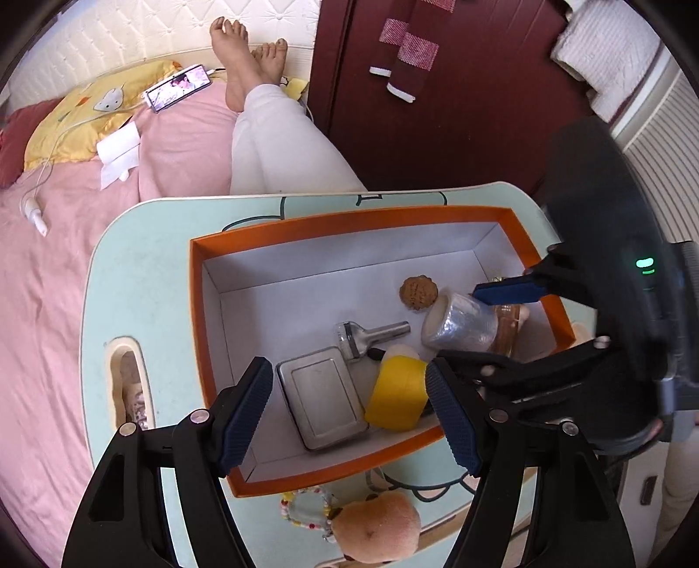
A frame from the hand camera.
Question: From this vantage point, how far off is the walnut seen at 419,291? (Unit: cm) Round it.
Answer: roughly 19 cm

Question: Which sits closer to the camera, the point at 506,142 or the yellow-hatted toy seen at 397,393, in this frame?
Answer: the yellow-hatted toy seen at 397,393

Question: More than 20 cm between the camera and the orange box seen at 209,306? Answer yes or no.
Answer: no

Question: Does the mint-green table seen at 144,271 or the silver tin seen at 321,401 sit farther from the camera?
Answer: the mint-green table

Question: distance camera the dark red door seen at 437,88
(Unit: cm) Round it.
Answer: roughly 48 cm

